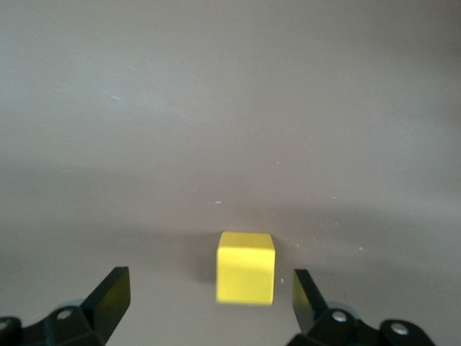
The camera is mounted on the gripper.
Operator: How far forward along the tool axis does the yellow block sit relative to the gripper's fingertips? A rough figure will do. Use a full sentence.
Robot: In the pointing direction, the distance still to close between the jaws and the yellow block is 8cm.
Operator: In this wrist-cam shot, is the yellow block right of the fingers?
Robot: Yes
